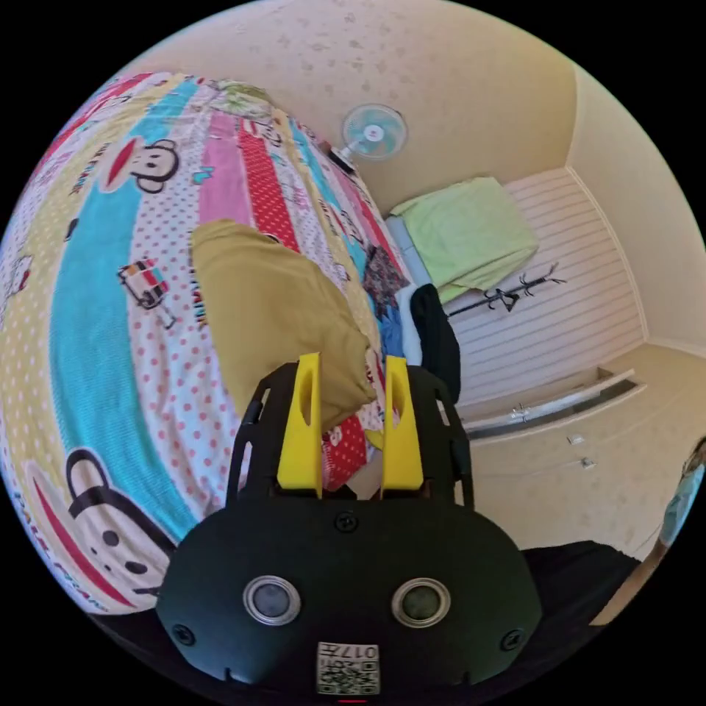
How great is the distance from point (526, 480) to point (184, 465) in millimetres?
1276

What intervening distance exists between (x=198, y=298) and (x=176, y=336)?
6.0 cm

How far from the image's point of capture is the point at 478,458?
3.712 ft

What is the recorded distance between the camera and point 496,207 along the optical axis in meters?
1.306

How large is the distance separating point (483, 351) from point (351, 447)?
6.819 feet

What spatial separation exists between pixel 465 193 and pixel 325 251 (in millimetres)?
1920

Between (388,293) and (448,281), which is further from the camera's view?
(448,281)

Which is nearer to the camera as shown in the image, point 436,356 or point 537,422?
point 436,356

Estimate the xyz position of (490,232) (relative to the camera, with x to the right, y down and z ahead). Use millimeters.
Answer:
(1173, -1127, 1379)

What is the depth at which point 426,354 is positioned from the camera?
53.8 cm

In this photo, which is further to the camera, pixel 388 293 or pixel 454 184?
pixel 454 184

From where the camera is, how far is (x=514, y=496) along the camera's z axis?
67.9 cm

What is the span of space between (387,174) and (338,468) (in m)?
1.947

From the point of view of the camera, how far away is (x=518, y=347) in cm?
172.6

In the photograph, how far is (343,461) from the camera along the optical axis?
32.3 centimetres

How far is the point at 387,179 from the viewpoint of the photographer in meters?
1.313

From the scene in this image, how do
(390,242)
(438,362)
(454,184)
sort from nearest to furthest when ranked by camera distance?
(438,362), (390,242), (454,184)

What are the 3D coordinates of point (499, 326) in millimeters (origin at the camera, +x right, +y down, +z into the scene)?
(1440, -345, 1785)

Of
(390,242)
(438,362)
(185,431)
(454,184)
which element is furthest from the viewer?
(454,184)

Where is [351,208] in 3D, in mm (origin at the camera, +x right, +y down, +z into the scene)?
(-20, -627, 719)

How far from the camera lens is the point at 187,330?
0.190m

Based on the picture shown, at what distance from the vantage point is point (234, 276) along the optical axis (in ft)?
0.659

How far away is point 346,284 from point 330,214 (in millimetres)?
288
